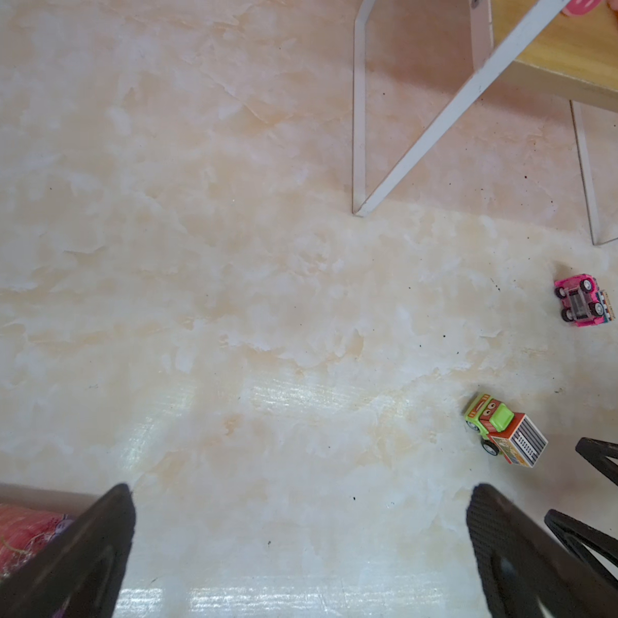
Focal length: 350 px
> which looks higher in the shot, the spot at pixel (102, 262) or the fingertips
The spot at pixel (102, 262).
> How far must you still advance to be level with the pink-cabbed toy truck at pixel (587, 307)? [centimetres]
23 cm.
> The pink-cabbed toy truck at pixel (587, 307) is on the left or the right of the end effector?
Right.
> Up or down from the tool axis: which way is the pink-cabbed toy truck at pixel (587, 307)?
Down.
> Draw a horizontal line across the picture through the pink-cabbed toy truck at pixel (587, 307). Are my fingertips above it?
No.
